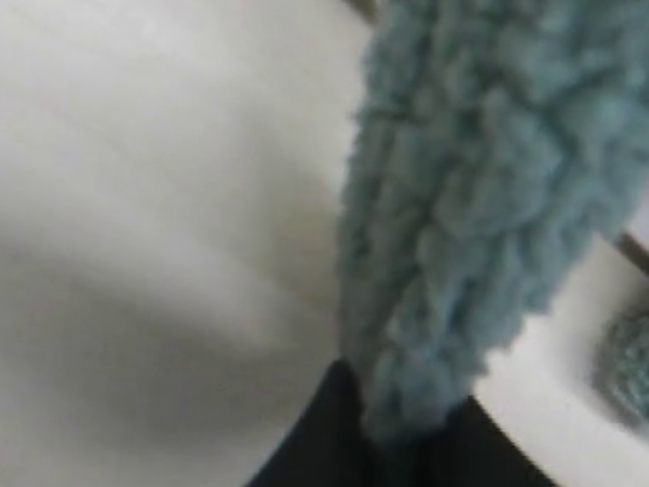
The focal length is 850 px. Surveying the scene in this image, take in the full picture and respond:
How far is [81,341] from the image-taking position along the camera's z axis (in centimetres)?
13.3

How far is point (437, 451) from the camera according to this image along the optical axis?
0.09 m

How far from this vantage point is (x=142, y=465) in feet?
0.45

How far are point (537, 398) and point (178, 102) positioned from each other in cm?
8.1

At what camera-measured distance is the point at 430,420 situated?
96 mm

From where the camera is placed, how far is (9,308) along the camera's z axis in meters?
0.13

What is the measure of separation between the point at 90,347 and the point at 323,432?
0.05 m

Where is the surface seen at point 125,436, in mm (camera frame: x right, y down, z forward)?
(-31, 30, 137)

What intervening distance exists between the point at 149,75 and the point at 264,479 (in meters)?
0.07

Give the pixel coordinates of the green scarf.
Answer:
(530, 102)

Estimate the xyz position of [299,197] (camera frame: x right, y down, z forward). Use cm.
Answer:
(-0.4, -0.7, 13.8)

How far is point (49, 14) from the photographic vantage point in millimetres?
125

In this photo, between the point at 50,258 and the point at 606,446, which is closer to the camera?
the point at 50,258

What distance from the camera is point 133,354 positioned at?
13.5 centimetres

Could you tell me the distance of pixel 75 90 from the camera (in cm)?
12.7

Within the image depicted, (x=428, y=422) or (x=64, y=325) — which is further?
(x=64, y=325)

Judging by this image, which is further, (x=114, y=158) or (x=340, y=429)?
(x=114, y=158)

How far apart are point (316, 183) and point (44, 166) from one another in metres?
0.04
